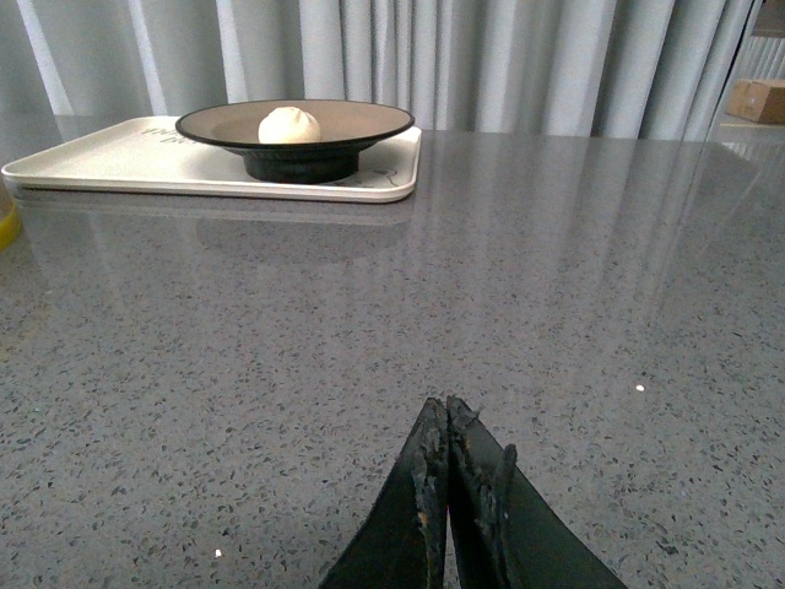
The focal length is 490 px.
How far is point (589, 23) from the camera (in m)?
0.610
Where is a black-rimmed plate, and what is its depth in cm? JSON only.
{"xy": [352, 125], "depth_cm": 52.9}
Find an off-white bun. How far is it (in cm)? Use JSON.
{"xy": [287, 125], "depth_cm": 43.4}
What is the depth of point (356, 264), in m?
0.324
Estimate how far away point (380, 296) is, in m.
0.287
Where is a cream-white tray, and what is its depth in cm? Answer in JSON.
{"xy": [140, 153], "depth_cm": 54.8}
